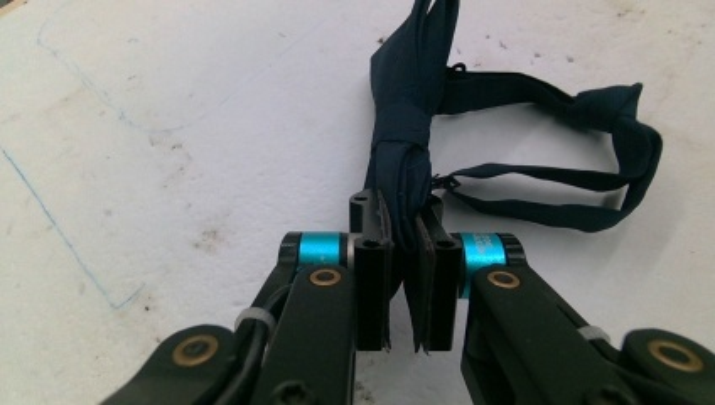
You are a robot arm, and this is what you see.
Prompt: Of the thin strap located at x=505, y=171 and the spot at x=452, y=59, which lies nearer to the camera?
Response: thin strap located at x=505, y=171

